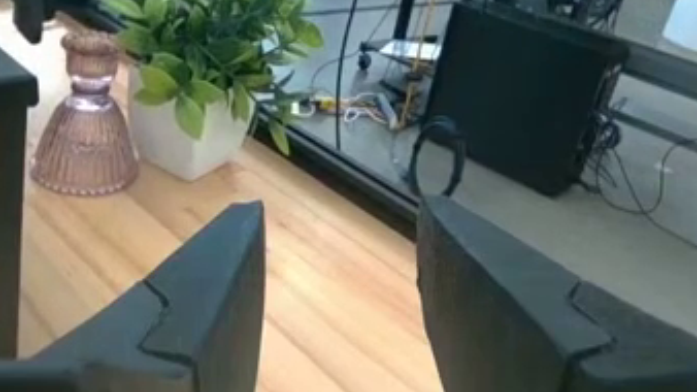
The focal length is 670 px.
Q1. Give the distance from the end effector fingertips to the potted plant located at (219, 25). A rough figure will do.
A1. 32 cm.

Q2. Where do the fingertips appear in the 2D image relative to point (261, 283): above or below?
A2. Above.

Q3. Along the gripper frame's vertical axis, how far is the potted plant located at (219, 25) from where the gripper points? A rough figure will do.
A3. Down: 4 cm.

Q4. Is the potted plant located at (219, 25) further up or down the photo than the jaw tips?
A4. Up.

